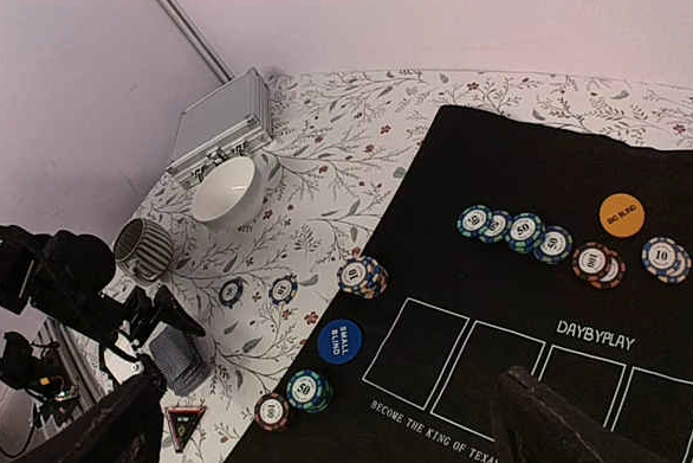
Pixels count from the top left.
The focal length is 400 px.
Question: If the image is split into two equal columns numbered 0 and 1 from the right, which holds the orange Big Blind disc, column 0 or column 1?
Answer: Column 0

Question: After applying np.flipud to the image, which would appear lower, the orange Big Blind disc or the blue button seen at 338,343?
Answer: The orange Big Blind disc

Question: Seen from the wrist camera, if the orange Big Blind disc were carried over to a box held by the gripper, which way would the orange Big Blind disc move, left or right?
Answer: Left

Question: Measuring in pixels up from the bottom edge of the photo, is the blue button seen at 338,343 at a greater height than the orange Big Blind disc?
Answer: No

